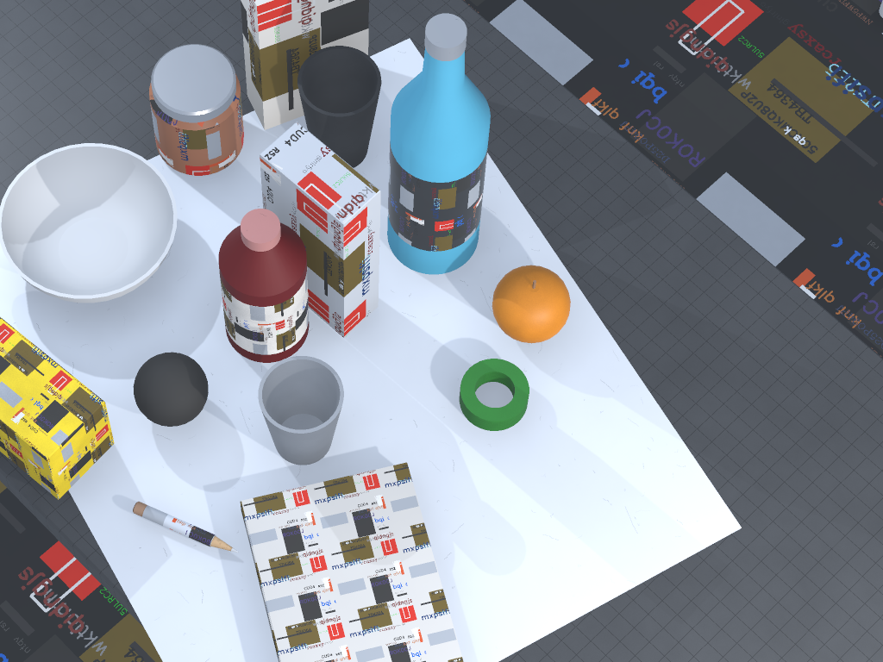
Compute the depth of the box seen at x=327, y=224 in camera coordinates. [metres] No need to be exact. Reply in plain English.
I'd estimate 1.8 meters.

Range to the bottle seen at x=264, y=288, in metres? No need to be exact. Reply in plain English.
It's 1.8 meters away.

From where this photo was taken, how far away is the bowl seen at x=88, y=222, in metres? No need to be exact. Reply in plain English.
About 1.9 meters from the camera.

